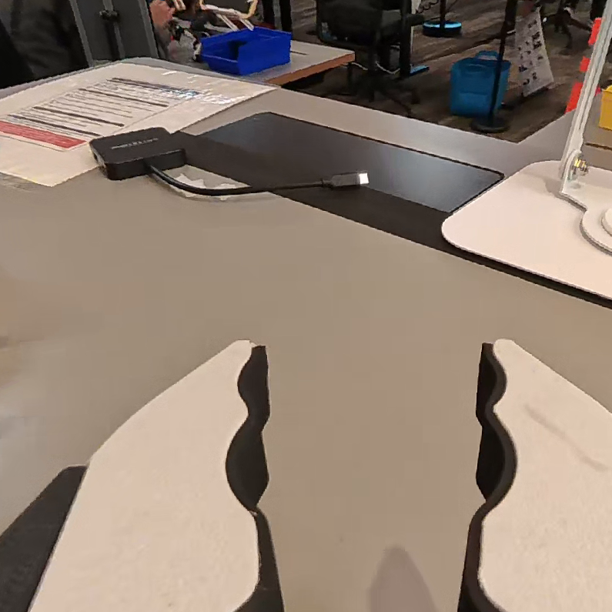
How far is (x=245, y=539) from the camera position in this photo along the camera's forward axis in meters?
0.08

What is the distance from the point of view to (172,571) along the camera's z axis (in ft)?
0.24

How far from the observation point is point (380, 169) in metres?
0.49

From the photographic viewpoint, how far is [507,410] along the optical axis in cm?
9.9

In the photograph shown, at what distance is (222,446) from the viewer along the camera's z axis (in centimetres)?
9.7

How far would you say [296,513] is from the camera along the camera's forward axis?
8.74 inches

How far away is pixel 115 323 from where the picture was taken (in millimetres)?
337

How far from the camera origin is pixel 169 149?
0.51 metres

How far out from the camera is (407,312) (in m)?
0.33
